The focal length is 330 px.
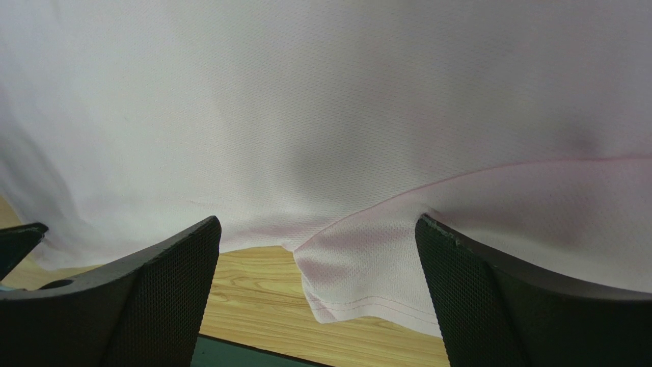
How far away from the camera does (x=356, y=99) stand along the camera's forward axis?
137 mm

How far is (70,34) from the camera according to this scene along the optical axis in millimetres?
197

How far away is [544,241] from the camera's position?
0.427ft

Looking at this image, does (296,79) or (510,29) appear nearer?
(510,29)

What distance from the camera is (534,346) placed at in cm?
6.8

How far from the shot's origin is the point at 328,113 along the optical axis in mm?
146

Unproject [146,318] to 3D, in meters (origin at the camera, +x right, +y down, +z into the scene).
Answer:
(-0.047, 0.036, 0.087)

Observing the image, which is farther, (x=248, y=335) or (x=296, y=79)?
(x=248, y=335)

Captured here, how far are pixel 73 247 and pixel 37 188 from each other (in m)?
0.07

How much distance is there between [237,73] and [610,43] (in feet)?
0.46

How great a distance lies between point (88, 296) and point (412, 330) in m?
0.17

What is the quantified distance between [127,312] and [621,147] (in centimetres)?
15.3

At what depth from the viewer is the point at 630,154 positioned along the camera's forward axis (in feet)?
0.34

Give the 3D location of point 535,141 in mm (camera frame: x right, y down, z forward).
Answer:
(76, -14, 116)

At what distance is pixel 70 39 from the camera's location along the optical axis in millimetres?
198

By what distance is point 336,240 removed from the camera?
18.0 centimetres

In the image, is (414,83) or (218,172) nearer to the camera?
(414,83)
